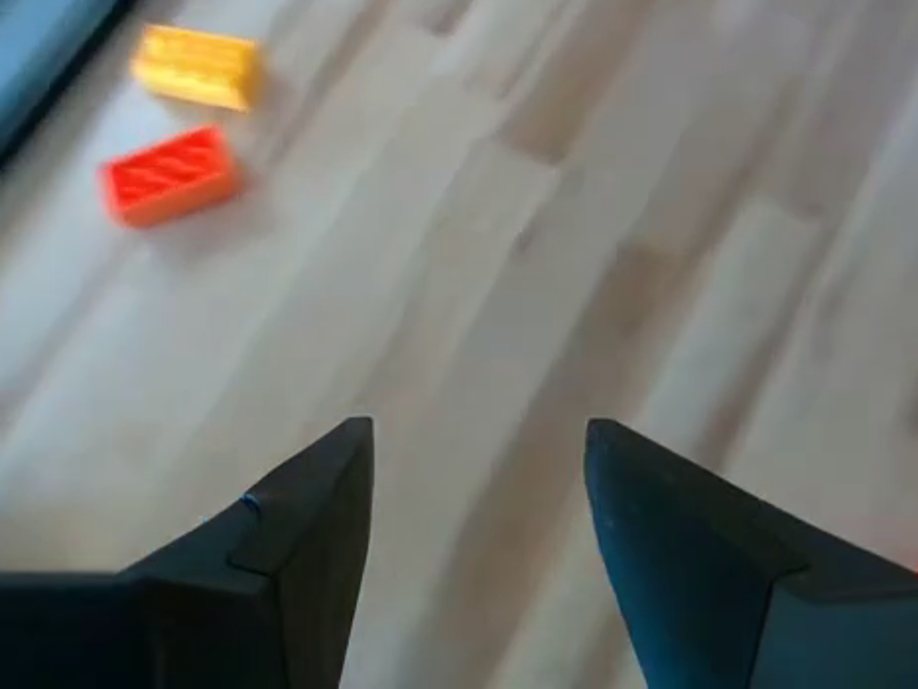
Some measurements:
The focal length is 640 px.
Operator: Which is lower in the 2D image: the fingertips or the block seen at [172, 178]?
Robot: The fingertips
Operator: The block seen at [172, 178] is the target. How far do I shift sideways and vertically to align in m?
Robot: Left by 0.15 m and up by 0.02 m
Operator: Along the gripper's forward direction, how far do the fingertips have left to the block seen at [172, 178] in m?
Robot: Approx. 0.24 m
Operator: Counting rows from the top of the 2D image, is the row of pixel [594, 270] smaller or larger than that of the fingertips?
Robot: Smaller
